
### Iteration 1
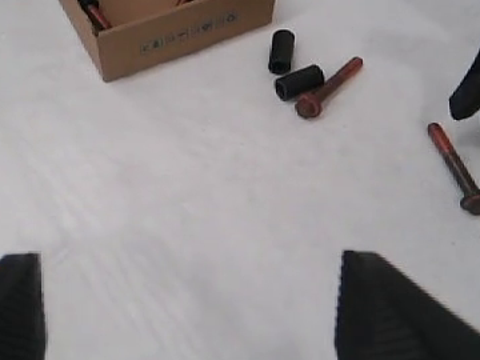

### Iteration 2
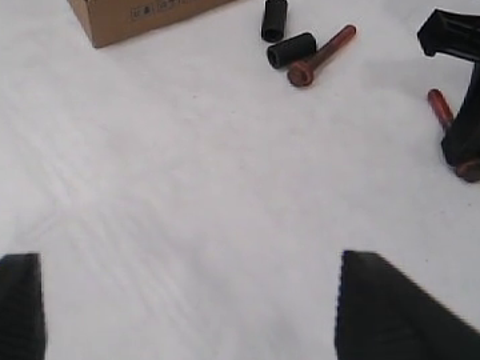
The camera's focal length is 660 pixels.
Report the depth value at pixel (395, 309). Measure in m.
0.097 m.
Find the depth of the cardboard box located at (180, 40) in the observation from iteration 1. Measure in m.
0.505 m.
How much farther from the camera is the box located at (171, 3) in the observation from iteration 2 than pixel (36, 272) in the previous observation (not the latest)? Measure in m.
0.377 m.
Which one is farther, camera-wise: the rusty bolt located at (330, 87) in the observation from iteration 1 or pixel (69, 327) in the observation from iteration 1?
The rusty bolt located at (330, 87) in the observation from iteration 1.
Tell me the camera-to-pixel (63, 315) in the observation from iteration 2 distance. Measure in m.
0.390 m.
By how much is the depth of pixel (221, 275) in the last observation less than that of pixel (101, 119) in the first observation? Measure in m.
0.075 m.
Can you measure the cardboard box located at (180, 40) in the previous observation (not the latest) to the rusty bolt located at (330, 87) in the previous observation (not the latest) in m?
0.120 m.
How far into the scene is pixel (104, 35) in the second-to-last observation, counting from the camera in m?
0.461 m.
